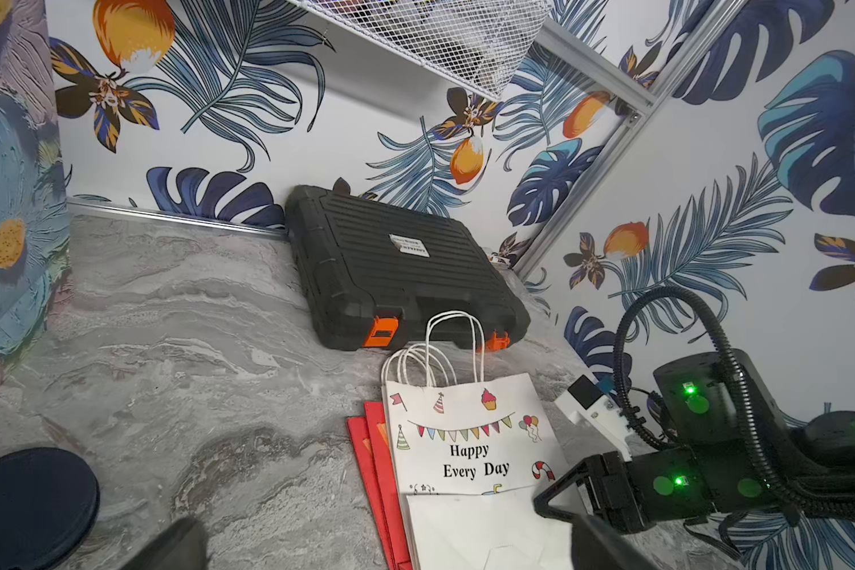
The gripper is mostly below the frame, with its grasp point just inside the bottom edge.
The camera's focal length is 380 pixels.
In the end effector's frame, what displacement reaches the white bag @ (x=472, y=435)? Move 10.0 cm to the right, 23.5 cm down and 29.5 cm forward.
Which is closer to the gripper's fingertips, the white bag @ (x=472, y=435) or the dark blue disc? Should be the dark blue disc.
